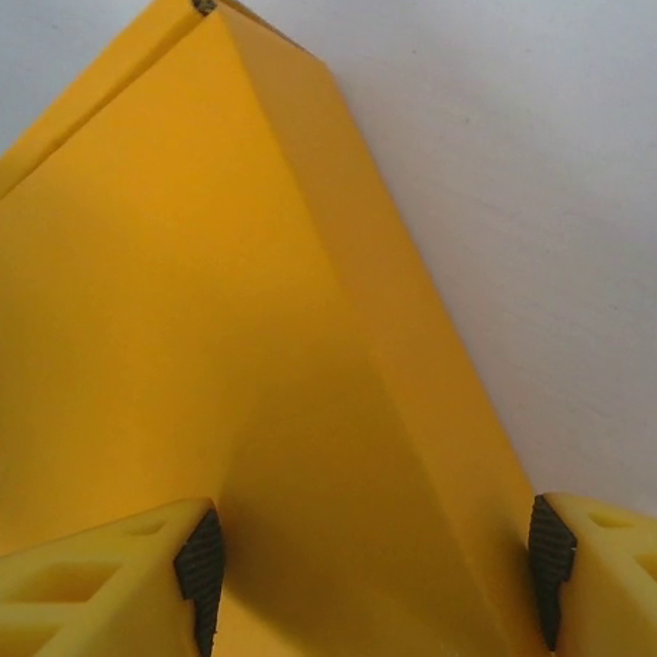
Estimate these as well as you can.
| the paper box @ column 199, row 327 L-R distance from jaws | left by 3 cm |
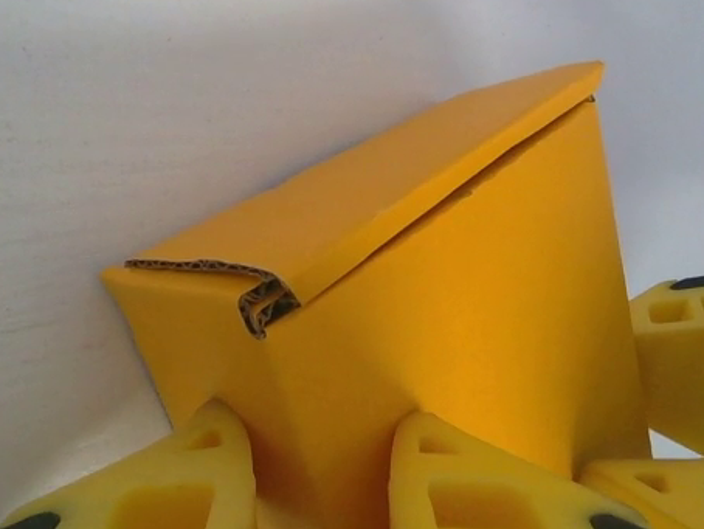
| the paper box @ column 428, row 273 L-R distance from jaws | right by 2 cm |
